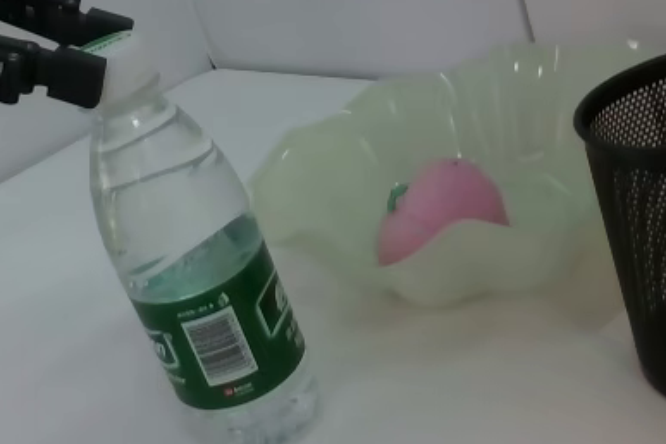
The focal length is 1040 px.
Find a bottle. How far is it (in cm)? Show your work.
Location: (188, 252)
Edge pixels: (117, 271), (252, 217)
Size in pixels = √((252 - 117)² + (271 - 217)²) = 145 px
Physical size ≈ 5.7 cm
Distance from the camera = focal length · physical size / size in pixels = 1040 · 5.7 / 145 = 40.9 cm
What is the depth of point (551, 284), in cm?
46.2
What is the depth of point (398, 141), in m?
0.59
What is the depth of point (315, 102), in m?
0.81
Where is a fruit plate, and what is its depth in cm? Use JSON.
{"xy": [498, 111], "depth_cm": 58.4}
